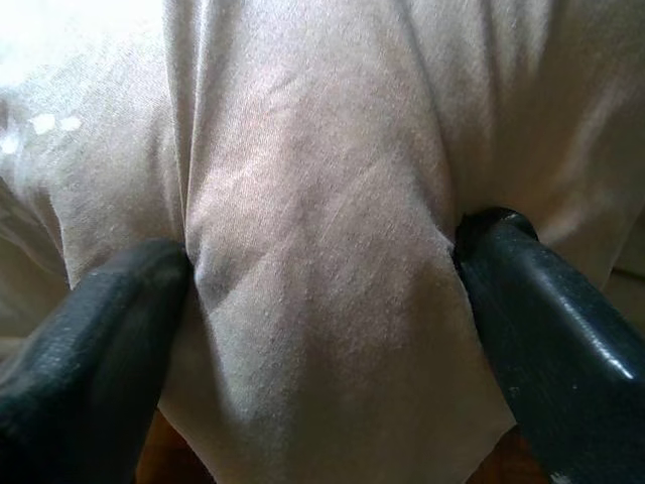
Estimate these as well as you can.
[request] Work out how far the spot at pixel <40, 210> is from the camera's viewpoint.
A) 0.214 m
B) 0.104 m
[reply] B
[request] What's the range from the camera to the spot at pixel <483, 73>?
A) 0.010 m
B) 0.084 m
C) 0.020 m
D) 0.041 m
[reply] B
[request] What's the depth of the spot at pixel <97, 304> in this frame?
A) 0.123 m
B) 0.064 m
[reply] B
[request] How far away from the viewer does the spot at pixel <306, 402> sit?
A) 0.039 m
B) 0.079 m
[reply] B
[request] What distance is the spot at pixel <405, 51> from the camera at?
A) 0.138 m
B) 0.049 m
C) 0.029 m
D) 0.082 m
[reply] D
